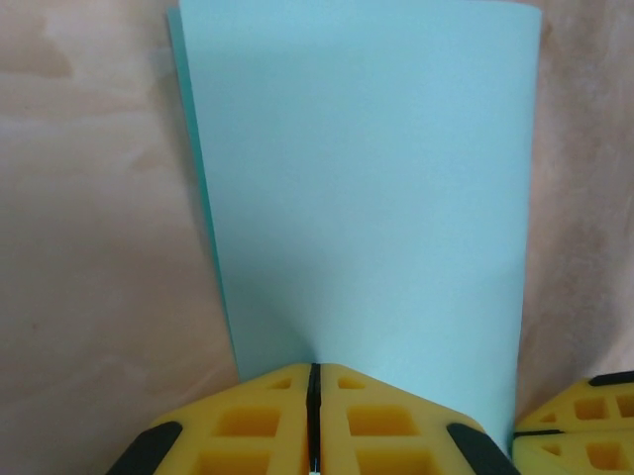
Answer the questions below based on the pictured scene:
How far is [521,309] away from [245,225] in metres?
0.116

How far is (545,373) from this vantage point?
160 millimetres

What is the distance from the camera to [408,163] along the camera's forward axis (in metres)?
0.106

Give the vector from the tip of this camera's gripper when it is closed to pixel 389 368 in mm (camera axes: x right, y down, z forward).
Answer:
(22, 2, 16)

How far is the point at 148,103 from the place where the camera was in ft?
0.230

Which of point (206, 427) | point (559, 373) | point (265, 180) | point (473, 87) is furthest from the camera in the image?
point (559, 373)

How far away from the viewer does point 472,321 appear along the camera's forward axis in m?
0.128

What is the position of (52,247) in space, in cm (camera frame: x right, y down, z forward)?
(-4.3, 0.1, 6.4)

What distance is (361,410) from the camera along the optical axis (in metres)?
0.070

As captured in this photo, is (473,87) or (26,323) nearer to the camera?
(26,323)

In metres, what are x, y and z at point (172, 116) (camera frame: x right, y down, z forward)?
(-0.026, -0.023, 0.073)

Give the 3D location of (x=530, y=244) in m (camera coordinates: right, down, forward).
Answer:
(0.082, 0.002, 0.144)

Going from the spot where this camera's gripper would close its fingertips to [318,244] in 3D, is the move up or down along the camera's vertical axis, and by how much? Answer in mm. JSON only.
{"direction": "up", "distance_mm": 33}

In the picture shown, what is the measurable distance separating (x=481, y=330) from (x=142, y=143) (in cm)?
11.8

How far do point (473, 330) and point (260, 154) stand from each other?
0.093m

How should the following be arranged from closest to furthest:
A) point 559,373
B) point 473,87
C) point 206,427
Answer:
point 206,427, point 473,87, point 559,373

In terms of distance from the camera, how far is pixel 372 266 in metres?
0.102

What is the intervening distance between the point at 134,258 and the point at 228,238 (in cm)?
1.8

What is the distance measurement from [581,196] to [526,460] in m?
0.107

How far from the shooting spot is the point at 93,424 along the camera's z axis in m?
0.070

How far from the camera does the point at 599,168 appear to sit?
0.554 ft

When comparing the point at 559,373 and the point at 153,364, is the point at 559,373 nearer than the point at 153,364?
No

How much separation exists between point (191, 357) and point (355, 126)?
0.064 metres

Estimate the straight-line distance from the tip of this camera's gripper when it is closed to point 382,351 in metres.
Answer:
0.024

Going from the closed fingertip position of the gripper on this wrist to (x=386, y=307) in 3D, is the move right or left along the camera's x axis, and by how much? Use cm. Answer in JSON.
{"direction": "right", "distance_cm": 2.0}

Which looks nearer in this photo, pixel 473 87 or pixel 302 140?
pixel 302 140

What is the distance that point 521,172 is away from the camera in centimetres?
13.8
